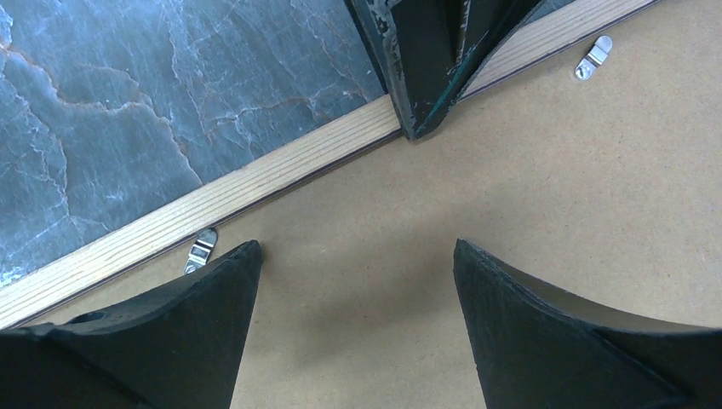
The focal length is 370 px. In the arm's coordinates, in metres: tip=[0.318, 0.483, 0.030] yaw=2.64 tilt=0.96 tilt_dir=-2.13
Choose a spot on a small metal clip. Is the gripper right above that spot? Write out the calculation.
Small metal clip: pixel (598, 54)
Spot straight below the gripper: (355, 247)
Offset right in the picture ≈ 0.108 m
Offset up in the picture ≈ 0.084 m
Picture right, in the arm's axes = (cos(yaw), sin(yaw)) = (cos(2.64), sin(2.64)) = (-0.877, 0.481)
Picture up, in the arm's axes = (-sin(yaw), cos(yaw)) = (-0.481, -0.877)
Move = offset right · picture right + offset up · picture up = 0.108 · (-0.877, 0.481) + 0.084 · (-0.481, -0.877) = (-0.135, -0.022) m
Target = tip + move = (0.318, 0.483) + (-0.135, -0.022) = (0.183, 0.461) m
Distance to move = √((-0.135)² + (-0.022)²) = 0.137 m
Lined up (within 0.02 m)? 0.137 ≥ 0.02, so no
